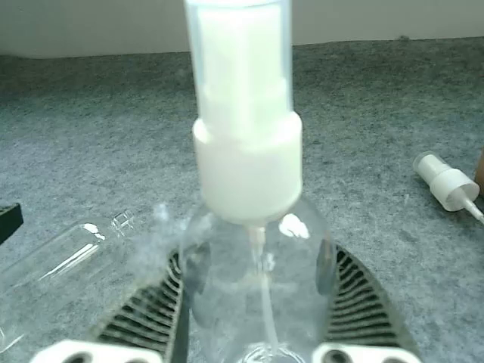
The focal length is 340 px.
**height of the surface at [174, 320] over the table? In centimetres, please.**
About 11.0 cm

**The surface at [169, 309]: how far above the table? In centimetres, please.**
About 10.9 cm

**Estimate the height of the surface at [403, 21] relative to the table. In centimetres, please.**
About 1.7 cm

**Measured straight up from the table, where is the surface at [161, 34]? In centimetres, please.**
About 2.5 cm

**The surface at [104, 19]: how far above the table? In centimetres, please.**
About 5.3 cm

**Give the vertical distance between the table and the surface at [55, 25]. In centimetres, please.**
About 5.3 cm

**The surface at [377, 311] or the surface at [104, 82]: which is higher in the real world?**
The surface at [377, 311]

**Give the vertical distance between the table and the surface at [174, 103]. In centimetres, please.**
About 0.0 cm

